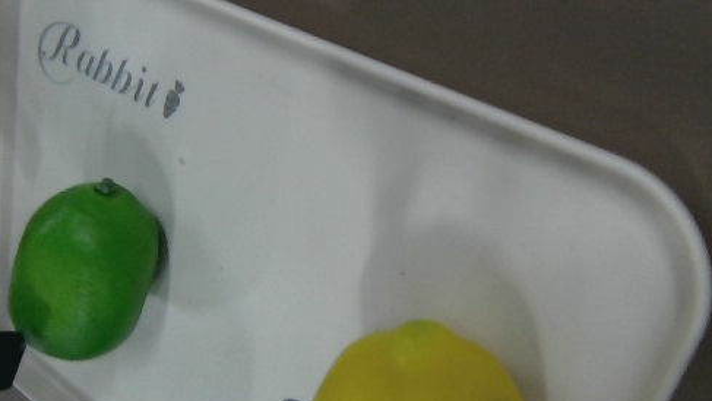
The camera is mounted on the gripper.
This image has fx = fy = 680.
Q1. Depth of the green lemon at x=85, y=264 from the viewer (cm)? A rough figure will do.
A1. Somewhere near 25 centimeters.

Q2. open gripper how much for the green lemon at x=85, y=264 (cm)? A rough figure will do.
A2. Probably around 5 centimeters.

